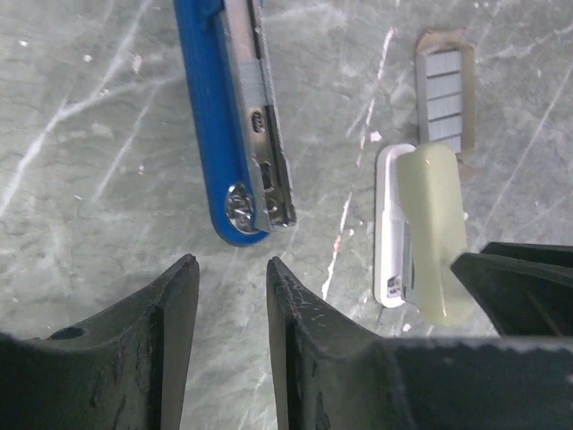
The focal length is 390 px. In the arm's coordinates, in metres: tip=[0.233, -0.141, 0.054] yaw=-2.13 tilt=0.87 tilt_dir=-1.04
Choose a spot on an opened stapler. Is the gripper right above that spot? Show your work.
Opened stapler: at (235, 117)
Where the gripper would land: (188, 239)
Error right in the picture ≈ 0.013 m
Error up in the picture ≈ 0.057 m
Picture right, in the arm's axes = (cos(yaw), sin(yaw)) = (cos(-2.13), sin(-2.13)) = (-0.531, -0.848)
Picture up, in the arm's axes = (-sin(yaw), cos(yaw)) = (0.848, -0.531)
Move = error right * picture right + error up * picture up = 0.013 * (-0.531, -0.848) + 0.057 * (0.848, -0.531) = (0.041, -0.041) m
Target = tip + move = (0.233, -0.141) + (0.041, -0.041) = (0.274, -0.182) m
Distance to move = sqrt(0.041^2 + (-0.041)^2) = 0.058 m
Lined up (within 0.02 m)? 0.058 >= 0.02, so no
